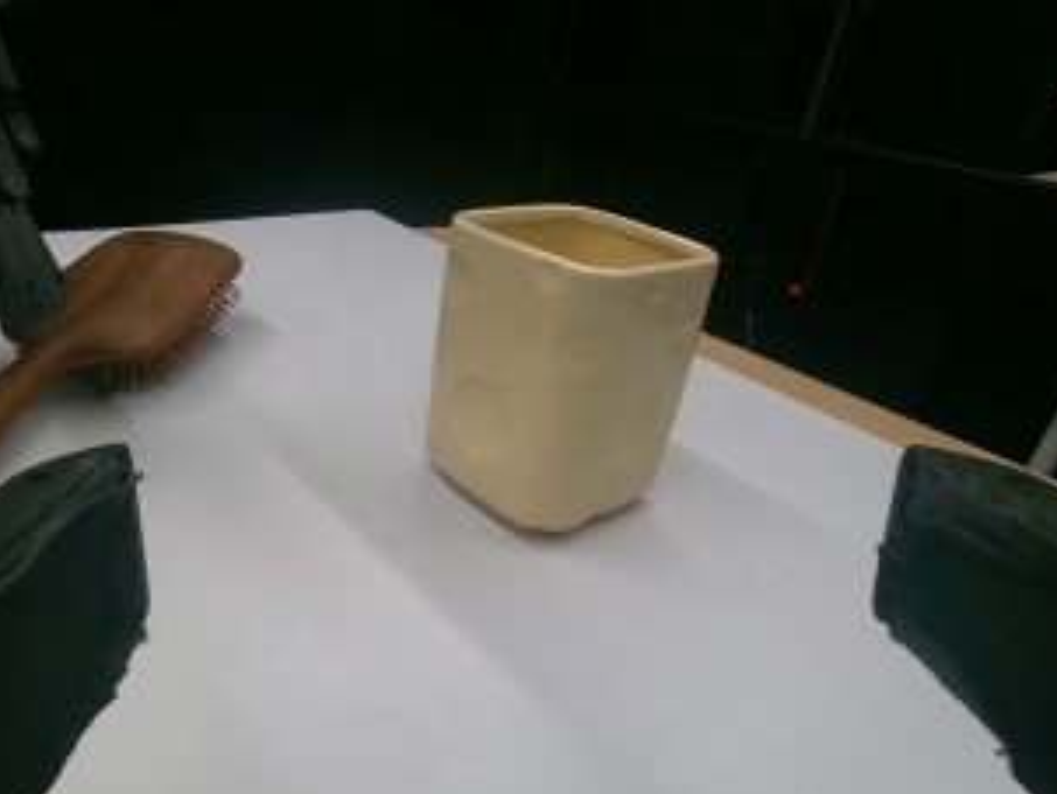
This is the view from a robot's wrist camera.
How far should the jaws open to grab the cream square cup? No need to be exact.
=> about 98 millimetres
What's the camera depth reading for the cream square cup? No need to be exact.
=> about 246 millimetres
Find the depth of the brush. No need to be exact.
=> about 372 millimetres
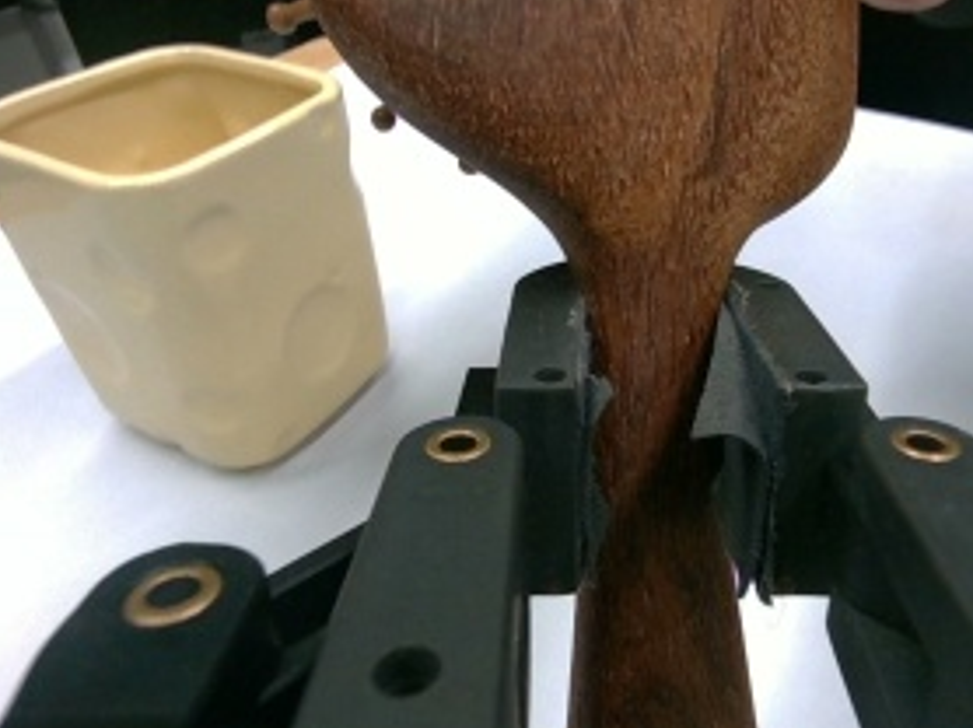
How far should the jaws open to grab the cup? No need to be exact.
=> about 98 millimetres
What's the camera depth reading for the cup? No need to be exact.
=> about 198 millimetres
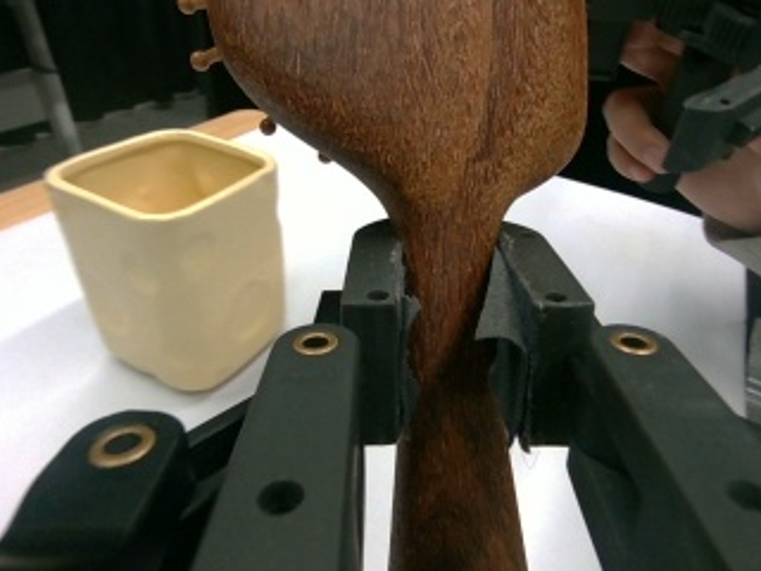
What's the camera depth reading for the cup? No need to be exact.
=> about 285 millimetres
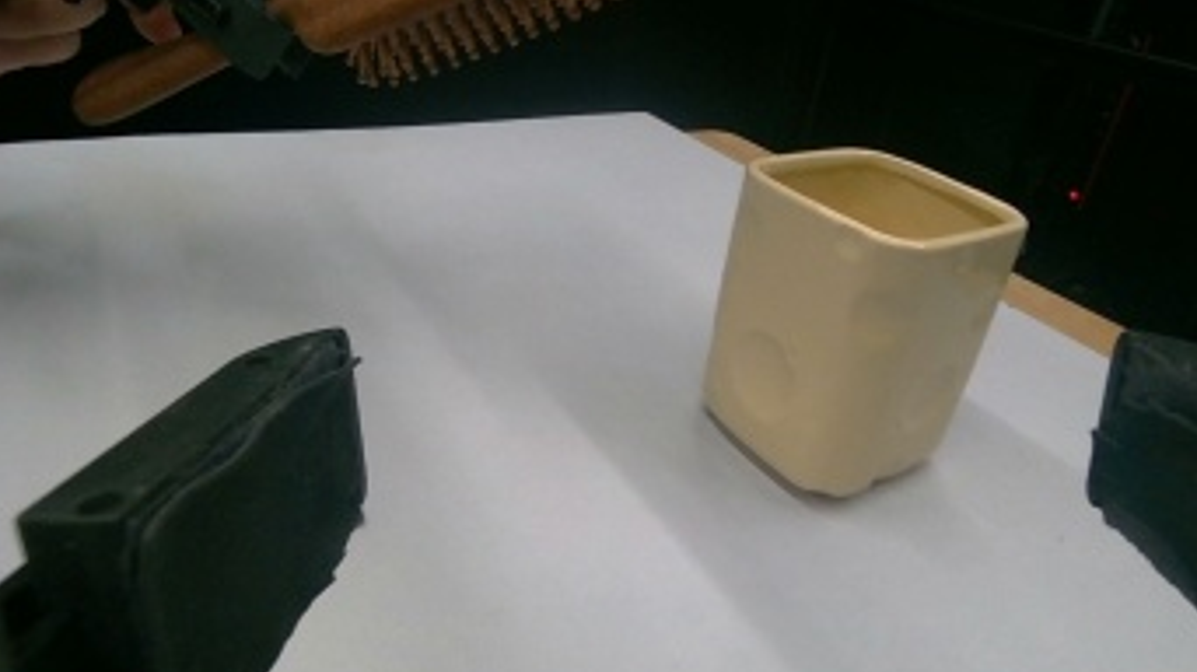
What's the camera depth reading for the cream square cup? No need to be exact.
=> about 233 millimetres
